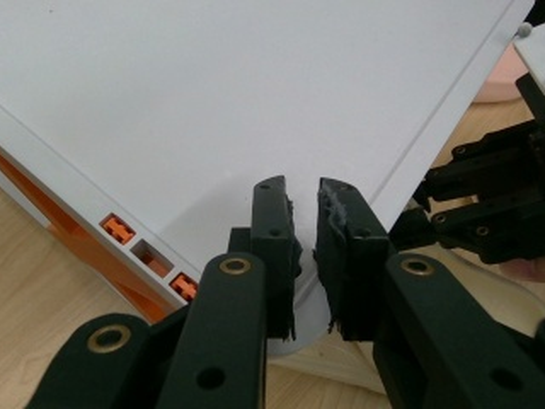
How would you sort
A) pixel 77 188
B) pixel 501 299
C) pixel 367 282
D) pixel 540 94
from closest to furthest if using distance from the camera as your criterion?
1. pixel 367 282
2. pixel 77 188
3. pixel 540 94
4. pixel 501 299

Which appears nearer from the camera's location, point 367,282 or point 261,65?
point 367,282

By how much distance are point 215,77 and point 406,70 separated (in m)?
0.08

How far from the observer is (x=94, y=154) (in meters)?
0.10

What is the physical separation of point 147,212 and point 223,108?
4.5cm

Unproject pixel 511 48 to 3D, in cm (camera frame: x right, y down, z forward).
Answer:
(26.5, -17.3, 41.1)

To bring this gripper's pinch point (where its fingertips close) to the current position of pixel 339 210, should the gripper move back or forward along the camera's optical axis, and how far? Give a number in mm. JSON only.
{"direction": "back", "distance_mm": 25}

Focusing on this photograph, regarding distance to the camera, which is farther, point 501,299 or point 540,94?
point 501,299

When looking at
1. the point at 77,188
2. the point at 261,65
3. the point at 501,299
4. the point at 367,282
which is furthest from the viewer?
the point at 501,299

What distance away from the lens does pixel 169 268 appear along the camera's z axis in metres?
0.09

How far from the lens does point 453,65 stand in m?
0.16

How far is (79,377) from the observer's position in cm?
5.1

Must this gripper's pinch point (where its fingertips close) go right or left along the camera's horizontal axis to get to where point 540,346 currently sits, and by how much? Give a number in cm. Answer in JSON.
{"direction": "right", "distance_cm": 3.5}

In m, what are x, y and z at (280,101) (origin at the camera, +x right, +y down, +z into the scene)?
(0.003, -0.035, 0.127)

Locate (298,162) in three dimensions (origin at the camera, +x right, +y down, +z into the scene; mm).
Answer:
(8, -13, 112)

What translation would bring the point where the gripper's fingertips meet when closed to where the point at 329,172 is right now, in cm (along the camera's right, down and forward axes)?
(0.9, -1.2, 0.0)

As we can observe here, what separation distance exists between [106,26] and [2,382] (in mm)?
222

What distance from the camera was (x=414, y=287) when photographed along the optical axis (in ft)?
0.22

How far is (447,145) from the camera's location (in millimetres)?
373

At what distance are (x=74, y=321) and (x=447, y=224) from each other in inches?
9.35

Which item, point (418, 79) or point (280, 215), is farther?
point (418, 79)

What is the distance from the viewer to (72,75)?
11.2cm

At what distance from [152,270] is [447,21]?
175mm

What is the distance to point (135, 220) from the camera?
102 mm

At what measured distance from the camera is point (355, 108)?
132 mm

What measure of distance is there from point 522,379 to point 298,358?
0.22 meters

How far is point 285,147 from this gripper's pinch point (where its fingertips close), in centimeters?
2.0
